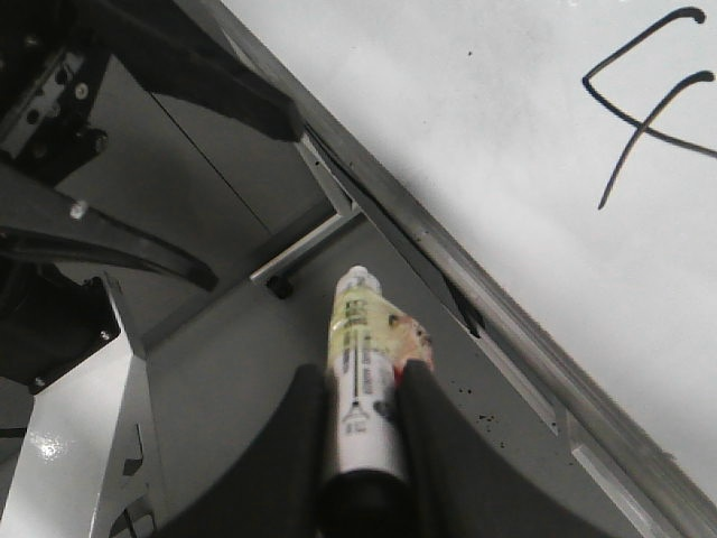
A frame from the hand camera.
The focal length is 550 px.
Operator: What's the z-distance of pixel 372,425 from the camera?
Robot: Estimated at 9.1cm.
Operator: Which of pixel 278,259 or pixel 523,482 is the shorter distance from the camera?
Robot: pixel 523,482
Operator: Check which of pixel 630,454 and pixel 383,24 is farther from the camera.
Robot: Pixel 383,24.
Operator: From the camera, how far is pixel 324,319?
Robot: 136.8cm or so.
